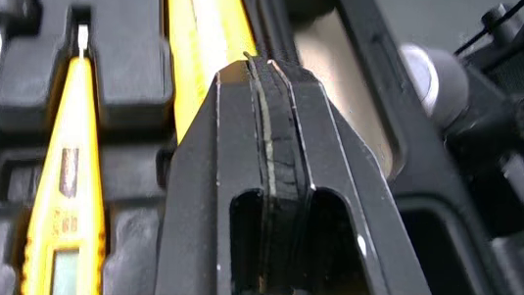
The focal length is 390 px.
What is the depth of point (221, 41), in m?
0.12
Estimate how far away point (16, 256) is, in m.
0.09
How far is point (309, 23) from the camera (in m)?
0.16
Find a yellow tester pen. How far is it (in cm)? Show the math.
Pixel: (208, 24)
Opposite edges: (171, 41), (252, 36)
Span in pixels = √((252 − 171)² + (41 − 36)²) = 81 px
Actual span ≈ 2.7 cm
Depth = focal length × actual span / span in pixels = 390 × 2.7 / 81 = 13.0 cm
